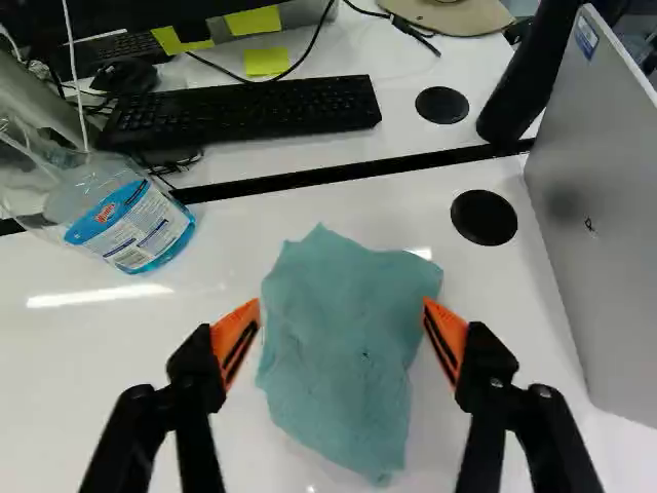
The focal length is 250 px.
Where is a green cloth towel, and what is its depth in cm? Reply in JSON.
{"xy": [343, 361], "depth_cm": 23.4}
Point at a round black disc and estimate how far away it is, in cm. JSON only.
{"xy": [486, 218], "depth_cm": 34.1}
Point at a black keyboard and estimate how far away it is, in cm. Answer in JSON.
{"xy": [246, 113], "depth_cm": 38.7}
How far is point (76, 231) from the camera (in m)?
0.231
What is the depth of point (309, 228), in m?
0.346
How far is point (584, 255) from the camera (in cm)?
24.0
